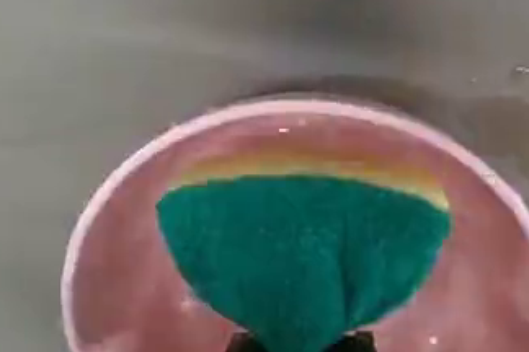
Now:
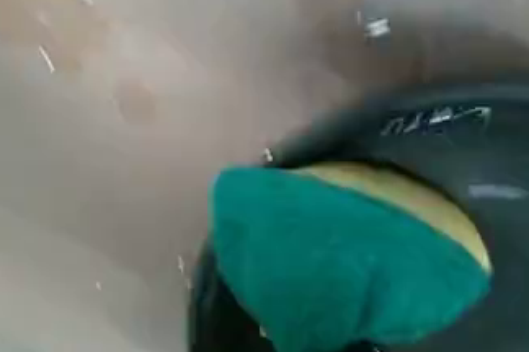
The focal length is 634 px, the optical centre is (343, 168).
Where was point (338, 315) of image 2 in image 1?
moved
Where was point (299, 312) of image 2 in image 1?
moved
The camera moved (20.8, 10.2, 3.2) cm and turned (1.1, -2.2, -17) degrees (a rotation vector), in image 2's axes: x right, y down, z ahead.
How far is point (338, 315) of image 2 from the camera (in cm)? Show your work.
Same point in image 1: it moved, so can't triangulate
Depth by eye ≈ 13.4 cm
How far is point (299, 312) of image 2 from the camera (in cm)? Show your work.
Same point in image 1: it moved, so can't triangulate
Depth by eye ≈ 13.4 cm
